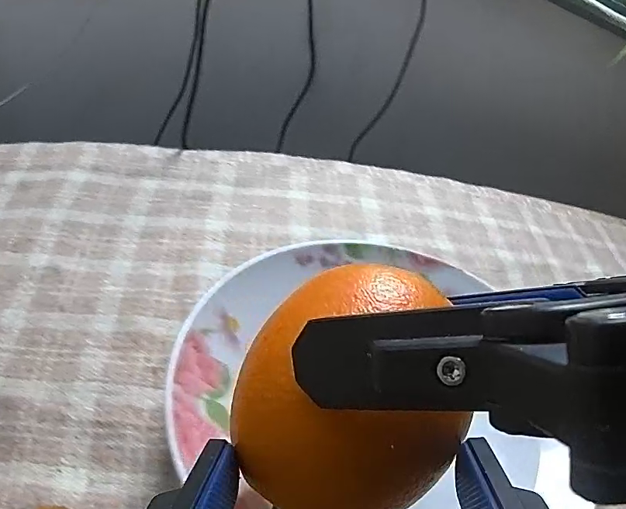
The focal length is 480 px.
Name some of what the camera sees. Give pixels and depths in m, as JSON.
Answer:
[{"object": "white flowered plate", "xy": [202, 353], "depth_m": 0.174}, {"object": "big orange", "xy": [334, 438], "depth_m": 0.098}]

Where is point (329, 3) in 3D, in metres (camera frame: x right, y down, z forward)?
(0.011, -0.235, 0.402)

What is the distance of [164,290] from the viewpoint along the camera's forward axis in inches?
9.10

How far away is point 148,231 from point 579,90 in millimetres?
474

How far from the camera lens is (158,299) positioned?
0.226 meters

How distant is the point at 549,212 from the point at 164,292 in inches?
12.94

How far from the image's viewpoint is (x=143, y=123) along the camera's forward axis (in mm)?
454

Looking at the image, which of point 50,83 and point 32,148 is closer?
point 32,148

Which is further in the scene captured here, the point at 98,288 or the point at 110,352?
the point at 98,288

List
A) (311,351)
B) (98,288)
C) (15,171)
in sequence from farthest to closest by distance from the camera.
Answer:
(15,171) → (98,288) → (311,351)

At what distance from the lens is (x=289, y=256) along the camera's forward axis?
22.1 centimetres

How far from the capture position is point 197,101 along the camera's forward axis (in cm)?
45.1

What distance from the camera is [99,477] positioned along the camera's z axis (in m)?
0.153

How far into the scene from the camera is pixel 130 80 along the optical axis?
16.76 inches

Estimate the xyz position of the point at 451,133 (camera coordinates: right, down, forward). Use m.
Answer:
(0.148, -0.136, 0.498)

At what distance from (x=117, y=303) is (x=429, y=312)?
0.595ft

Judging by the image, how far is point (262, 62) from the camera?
1.427 ft

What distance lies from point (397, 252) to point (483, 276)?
0.287 ft
